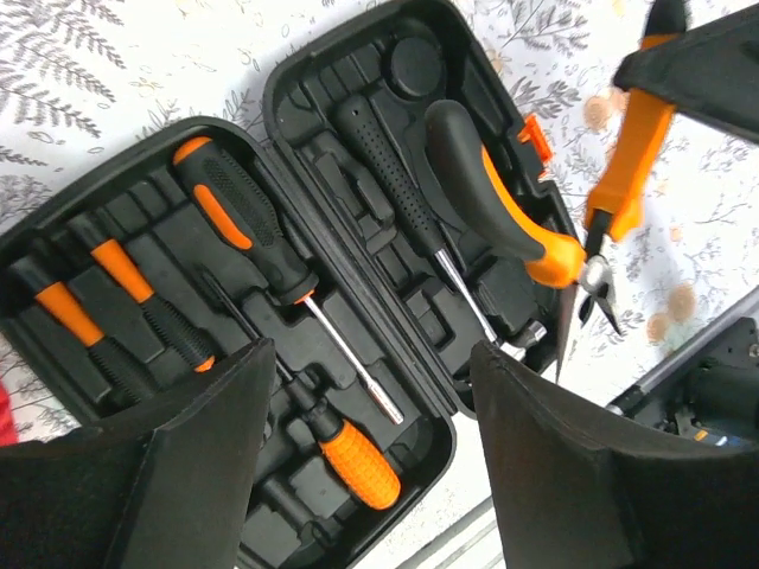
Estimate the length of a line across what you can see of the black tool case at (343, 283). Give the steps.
Real size ≈ 21.7 cm
Edges: (213, 118), (450, 419)
Size in pixels = √((450 - 213)² + (419 - 118)²) = 383 px
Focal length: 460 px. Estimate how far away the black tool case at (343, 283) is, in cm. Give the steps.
Distance from the camera = focal length · real size / size in pixels = 460 · 21.7 / 383 = 26.1 cm
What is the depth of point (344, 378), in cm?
26.9
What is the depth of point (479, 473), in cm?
34.8
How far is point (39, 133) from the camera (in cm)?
22.0
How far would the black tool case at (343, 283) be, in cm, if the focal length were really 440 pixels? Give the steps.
Distance from the camera = focal length · real size / size in pixels = 440 · 21.7 / 383 = 24.9 cm
